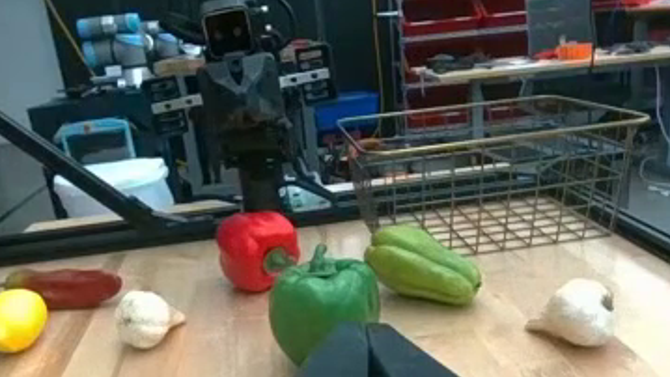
Prompt: Would moving the gripper 10 centimetres in its pointing direction leave it still before the green pepper @ (327, 292)? Yes or no?
Response: yes

Prompt: how far is the white garlic bulb @ (575, 320) off the gripper centerline, left or right? A rough figure will do.
Response: 17 centimetres right

Prompt: What's the remaining forward stroke to the white garlic bulb @ (575, 320)? A rough figure will do.
Response: approx. 28 centimetres

